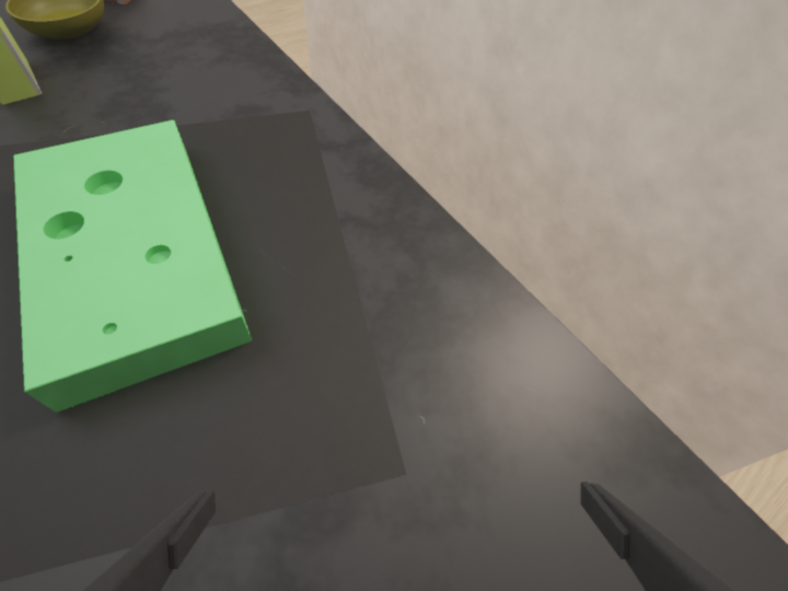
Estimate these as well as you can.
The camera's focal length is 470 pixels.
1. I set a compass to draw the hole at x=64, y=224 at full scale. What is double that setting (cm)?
around 2.3 cm
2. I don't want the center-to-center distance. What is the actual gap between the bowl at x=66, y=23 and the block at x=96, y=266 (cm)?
around 19.1 cm
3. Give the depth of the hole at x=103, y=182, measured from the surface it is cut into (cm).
around 1.1 cm
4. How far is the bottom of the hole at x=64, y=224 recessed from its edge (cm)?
around 1.2 cm
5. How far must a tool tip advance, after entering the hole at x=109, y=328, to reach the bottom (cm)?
around 0.3 cm
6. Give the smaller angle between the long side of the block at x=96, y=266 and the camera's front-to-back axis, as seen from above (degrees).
around 29 degrees
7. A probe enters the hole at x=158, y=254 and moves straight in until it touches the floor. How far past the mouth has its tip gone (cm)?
around 0.6 cm
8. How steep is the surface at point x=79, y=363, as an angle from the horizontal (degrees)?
around 0 degrees
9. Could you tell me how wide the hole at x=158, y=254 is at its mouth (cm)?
around 1.5 cm
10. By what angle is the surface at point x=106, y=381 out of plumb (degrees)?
around 0 degrees
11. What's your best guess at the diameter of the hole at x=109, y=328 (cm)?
around 0.7 cm
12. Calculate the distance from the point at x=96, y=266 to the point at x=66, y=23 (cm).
around 31.4 cm
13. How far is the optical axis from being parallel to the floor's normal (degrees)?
around 35 degrees
